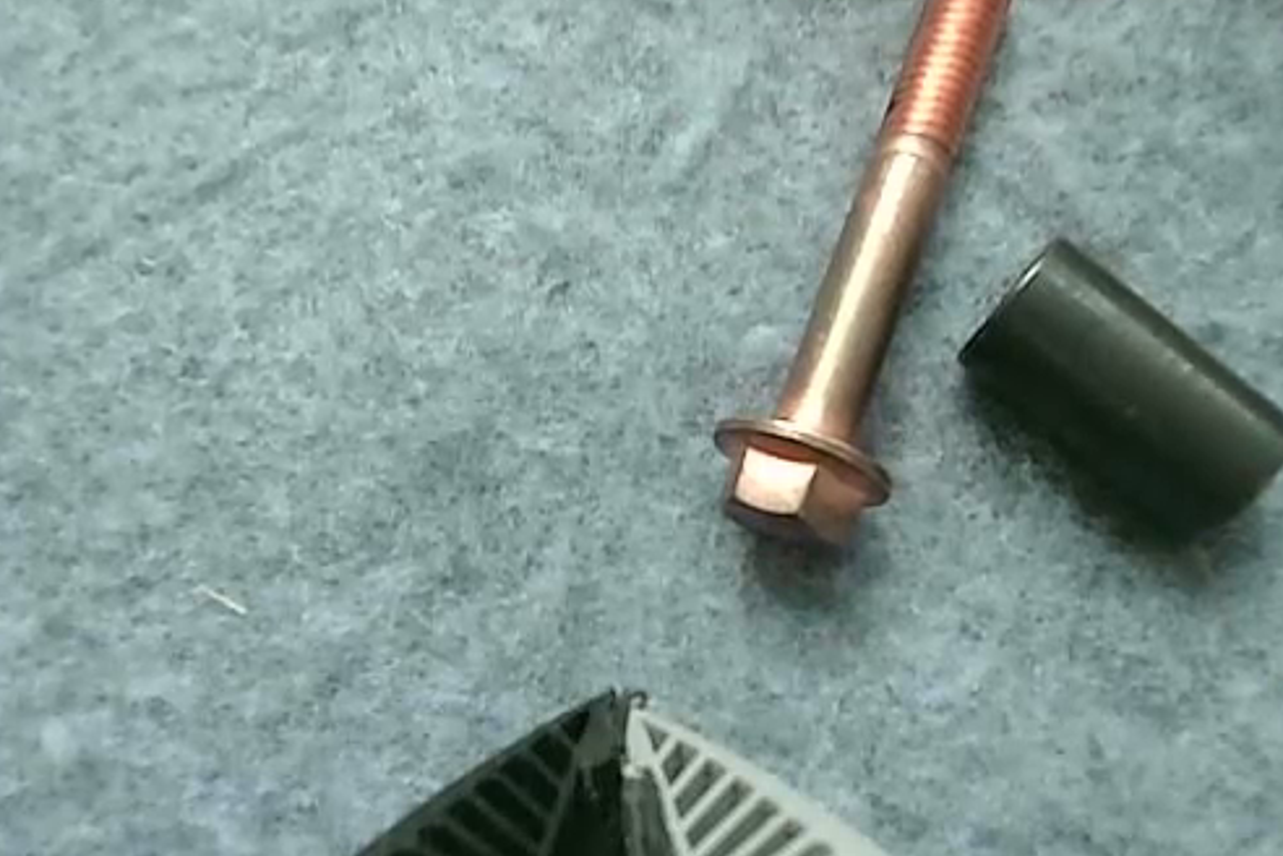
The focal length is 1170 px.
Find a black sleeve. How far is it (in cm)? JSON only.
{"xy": [1133, 390], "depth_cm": 12.7}
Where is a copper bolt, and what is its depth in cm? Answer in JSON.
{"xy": [867, 288], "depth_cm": 13.4}
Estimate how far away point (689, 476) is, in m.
0.141
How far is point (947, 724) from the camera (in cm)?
13.8
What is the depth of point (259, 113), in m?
0.147
